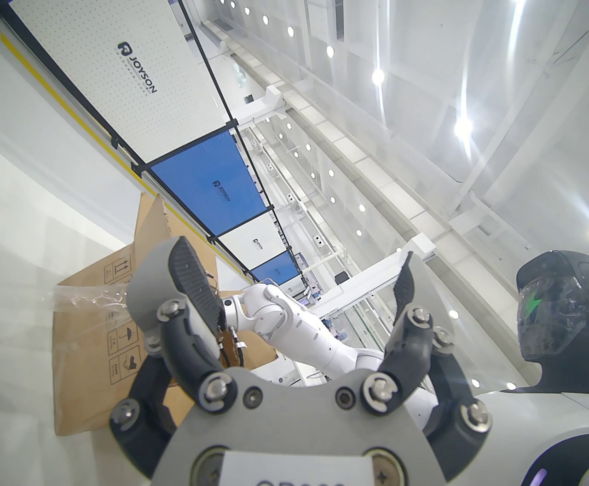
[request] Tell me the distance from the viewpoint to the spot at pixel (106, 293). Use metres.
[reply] 0.304 m, roughly.
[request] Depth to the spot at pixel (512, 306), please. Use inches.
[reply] The depth is 216.9 in.
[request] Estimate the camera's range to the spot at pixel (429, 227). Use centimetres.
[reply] Approximately 671.8 cm.
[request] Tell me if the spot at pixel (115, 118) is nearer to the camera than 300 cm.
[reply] yes
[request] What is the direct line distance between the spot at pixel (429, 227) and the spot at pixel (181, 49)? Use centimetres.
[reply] It comes to 714.4 cm.
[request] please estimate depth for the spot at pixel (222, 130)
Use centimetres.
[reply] The spot at pixel (222, 130) sits about 239.2 cm away.
